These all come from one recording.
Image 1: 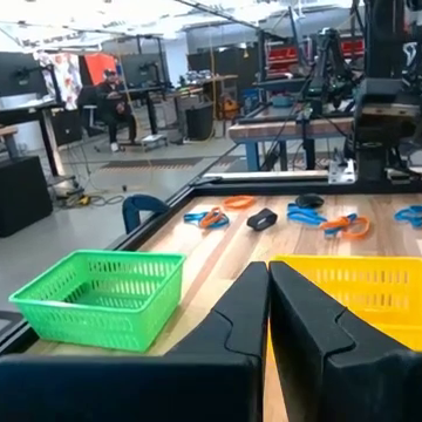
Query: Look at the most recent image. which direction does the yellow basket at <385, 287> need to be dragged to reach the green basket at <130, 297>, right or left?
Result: Left.
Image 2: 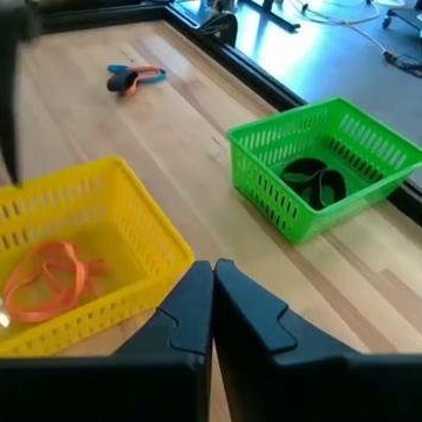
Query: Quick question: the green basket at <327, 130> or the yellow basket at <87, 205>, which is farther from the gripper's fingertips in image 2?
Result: The green basket.
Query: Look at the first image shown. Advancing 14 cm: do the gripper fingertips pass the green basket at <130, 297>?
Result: No.
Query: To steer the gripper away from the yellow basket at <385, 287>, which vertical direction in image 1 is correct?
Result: Up.
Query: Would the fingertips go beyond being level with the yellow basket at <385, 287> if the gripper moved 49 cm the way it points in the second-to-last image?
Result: Yes.
